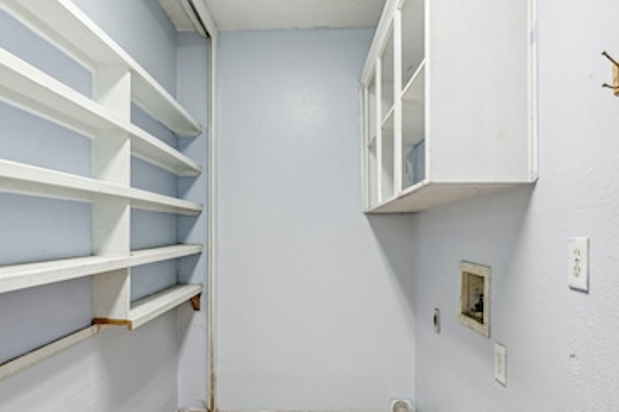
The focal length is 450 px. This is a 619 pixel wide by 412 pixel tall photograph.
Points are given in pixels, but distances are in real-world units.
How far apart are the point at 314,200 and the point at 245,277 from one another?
66cm

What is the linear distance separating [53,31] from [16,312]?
0.85 m

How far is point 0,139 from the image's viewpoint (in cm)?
120

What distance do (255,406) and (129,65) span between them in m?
2.11

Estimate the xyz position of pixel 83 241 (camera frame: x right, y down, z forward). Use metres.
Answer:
(-0.81, 0.13, 1.58)

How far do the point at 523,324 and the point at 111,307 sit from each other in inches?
55.8

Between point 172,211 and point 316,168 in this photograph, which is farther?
point 316,168

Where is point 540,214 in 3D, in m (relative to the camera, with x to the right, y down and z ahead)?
(0.64, 0.03, 1.28)

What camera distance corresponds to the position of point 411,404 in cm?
271

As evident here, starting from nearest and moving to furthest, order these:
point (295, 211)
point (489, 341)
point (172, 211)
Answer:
point (489, 341), point (172, 211), point (295, 211)

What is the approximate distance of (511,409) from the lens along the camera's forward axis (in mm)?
1410

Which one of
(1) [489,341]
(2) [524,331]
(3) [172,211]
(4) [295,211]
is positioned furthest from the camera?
(4) [295,211]

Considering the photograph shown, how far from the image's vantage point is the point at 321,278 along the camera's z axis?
111 inches

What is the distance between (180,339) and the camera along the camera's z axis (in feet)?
9.19

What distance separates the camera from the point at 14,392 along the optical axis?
122cm

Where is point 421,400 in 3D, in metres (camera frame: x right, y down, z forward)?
(0.65, 1.15, 2.58)

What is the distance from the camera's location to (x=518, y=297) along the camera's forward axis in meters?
1.40

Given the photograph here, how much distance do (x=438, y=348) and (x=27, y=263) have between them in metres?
1.88

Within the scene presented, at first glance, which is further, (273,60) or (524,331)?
(273,60)

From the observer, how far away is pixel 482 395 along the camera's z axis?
1676mm

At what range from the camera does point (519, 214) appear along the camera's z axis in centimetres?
140

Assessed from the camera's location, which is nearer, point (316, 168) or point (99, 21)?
point (99, 21)

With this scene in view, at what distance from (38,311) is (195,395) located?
171 centimetres
